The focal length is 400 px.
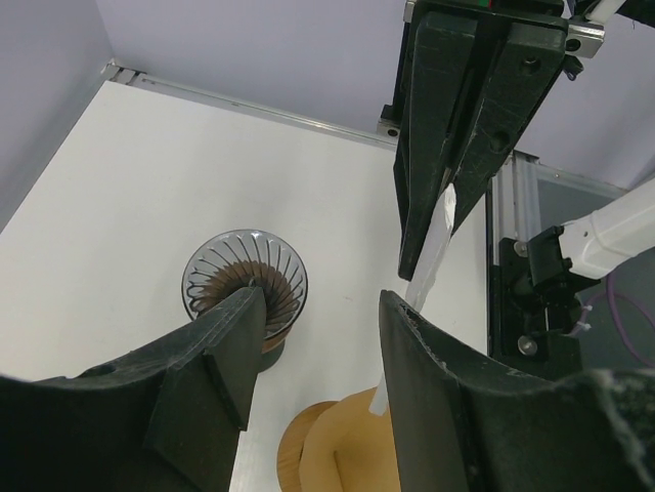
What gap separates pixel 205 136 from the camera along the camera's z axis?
67.1 cm

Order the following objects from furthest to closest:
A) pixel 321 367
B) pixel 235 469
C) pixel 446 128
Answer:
pixel 321 367, pixel 235 469, pixel 446 128

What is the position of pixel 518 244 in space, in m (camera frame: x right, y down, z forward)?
(0.309, -0.009, 0.661)

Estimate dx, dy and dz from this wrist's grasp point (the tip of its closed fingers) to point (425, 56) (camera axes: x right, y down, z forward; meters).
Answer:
(0.043, -0.095, 0.014)

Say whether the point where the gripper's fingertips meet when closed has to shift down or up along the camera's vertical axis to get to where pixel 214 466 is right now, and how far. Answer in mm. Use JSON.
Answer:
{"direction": "down", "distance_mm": 33}

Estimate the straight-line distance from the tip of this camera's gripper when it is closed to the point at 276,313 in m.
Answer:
0.238

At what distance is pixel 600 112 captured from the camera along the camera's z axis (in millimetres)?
668

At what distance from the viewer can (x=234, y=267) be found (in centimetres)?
39.7

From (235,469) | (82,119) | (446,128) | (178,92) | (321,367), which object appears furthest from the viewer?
(178,92)

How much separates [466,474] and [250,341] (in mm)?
81

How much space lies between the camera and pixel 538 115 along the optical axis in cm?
69.3

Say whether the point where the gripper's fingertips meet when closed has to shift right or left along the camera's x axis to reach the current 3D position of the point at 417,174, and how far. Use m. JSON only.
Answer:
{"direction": "right", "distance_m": 0.045}

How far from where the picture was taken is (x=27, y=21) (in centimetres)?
53.8

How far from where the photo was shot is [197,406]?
0.079 m

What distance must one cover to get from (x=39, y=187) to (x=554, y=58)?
2.189 ft

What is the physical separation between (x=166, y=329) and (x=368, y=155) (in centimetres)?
43.5

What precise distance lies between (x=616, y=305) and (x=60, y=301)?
829 millimetres

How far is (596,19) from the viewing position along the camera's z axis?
0.199 metres

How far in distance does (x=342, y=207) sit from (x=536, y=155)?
411 mm

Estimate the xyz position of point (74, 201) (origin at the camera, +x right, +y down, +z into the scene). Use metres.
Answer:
(-0.375, -0.070, 0.577)

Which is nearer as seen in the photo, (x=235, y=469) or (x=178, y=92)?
(x=235, y=469)

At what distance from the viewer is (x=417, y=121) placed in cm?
18.1

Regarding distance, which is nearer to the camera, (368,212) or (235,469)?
(235,469)

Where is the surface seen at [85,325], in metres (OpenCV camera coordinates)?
(-0.312, 0.096, 0.502)

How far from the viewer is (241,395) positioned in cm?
11.4

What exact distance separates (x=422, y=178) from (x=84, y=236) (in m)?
0.534

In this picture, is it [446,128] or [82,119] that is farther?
[82,119]
